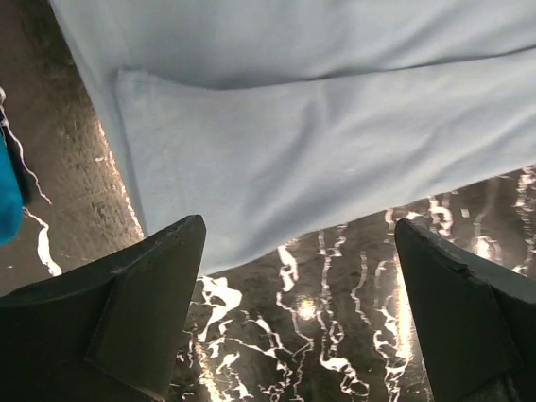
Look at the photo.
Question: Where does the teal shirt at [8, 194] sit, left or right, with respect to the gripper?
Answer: Left.

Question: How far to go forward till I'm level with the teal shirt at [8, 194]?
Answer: 0.033 meters.

